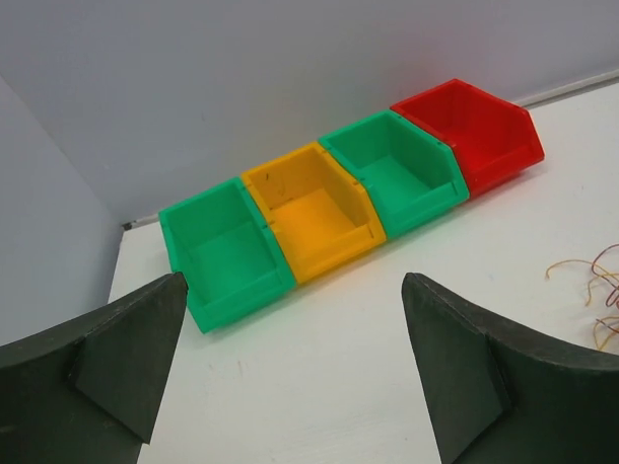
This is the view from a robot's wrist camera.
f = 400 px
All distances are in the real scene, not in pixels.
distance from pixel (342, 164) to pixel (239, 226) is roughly 7.1 inches
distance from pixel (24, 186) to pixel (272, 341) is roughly 13.7 inches
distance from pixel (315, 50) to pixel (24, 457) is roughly 22.7 inches
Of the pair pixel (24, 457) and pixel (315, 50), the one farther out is pixel (315, 50).
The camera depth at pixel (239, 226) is 23.0 inches.
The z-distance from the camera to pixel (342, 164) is 20.2 inches.
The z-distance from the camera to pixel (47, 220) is 19.4 inches.
